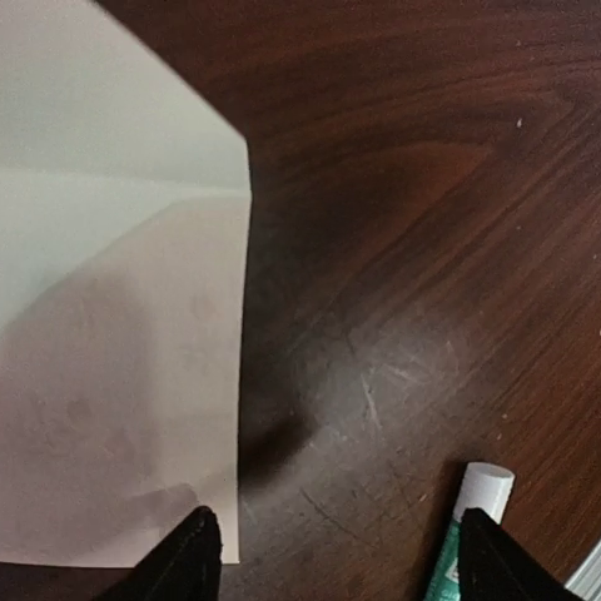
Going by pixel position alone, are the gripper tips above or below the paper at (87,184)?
below

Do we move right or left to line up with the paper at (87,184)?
left

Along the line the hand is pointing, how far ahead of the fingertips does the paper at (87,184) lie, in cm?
~3.6 centimeters

